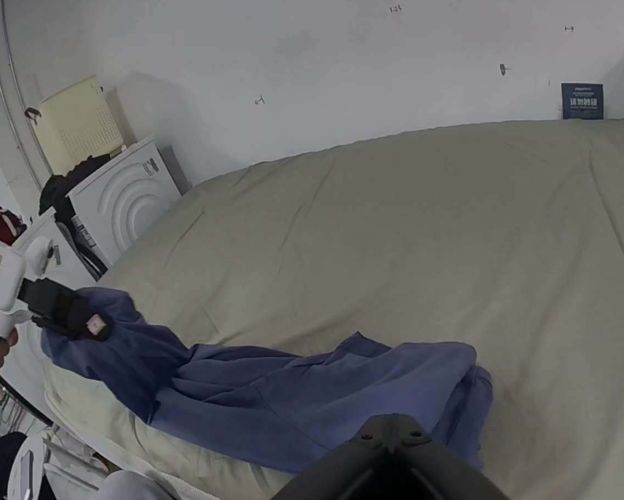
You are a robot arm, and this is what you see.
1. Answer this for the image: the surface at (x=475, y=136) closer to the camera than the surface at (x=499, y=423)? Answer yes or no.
No.
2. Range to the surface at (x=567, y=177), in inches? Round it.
The camera is separated from the surface at (x=567, y=177) by 18 inches.
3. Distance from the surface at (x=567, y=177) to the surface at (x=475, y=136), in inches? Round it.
The distance separating the surface at (x=475, y=136) and the surface at (x=567, y=177) is roughly 15 inches.
